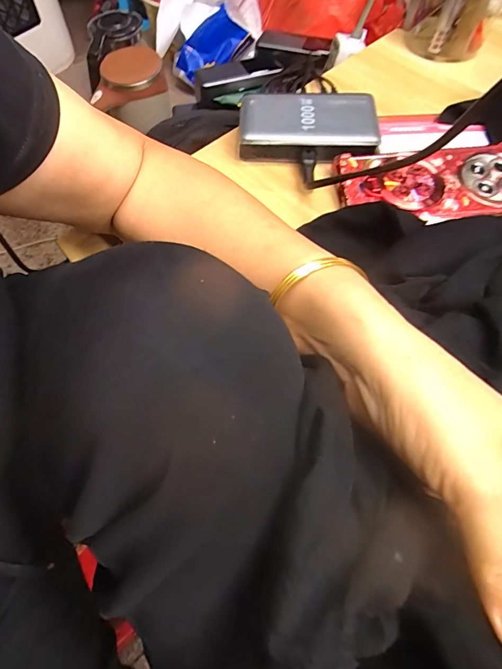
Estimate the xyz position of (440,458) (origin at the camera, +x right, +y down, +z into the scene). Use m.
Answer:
(0.068, 0.043, 0.175)

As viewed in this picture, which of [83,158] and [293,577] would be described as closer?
[293,577]

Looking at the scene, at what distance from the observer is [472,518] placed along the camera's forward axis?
17.5cm

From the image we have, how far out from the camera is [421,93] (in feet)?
1.424

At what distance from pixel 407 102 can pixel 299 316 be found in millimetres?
349

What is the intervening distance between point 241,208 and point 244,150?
165 mm

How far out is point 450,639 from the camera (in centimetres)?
19.2

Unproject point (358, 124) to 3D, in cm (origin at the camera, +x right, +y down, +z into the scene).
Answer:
(9.8, -20.0, 37.7)

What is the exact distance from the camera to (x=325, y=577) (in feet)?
0.600

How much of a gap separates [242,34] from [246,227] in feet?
1.847

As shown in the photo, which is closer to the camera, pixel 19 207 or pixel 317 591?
pixel 317 591

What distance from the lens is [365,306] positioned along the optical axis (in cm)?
19.7

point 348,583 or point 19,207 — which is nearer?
point 348,583

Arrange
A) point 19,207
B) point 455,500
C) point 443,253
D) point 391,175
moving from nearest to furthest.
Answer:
point 455,500, point 19,207, point 443,253, point 391,175

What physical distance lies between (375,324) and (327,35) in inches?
25.45

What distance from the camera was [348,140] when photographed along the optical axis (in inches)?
14.75

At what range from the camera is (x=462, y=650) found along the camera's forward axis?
0.189 m

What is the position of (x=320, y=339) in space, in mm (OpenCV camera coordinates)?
(32, -1, 212)

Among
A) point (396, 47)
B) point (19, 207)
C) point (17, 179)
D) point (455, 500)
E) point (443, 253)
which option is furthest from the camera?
point (396, 47)

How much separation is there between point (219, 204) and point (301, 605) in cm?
20.0

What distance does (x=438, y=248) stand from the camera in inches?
11.70

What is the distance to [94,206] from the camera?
257 millimetres

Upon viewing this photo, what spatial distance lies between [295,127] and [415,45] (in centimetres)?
23.7
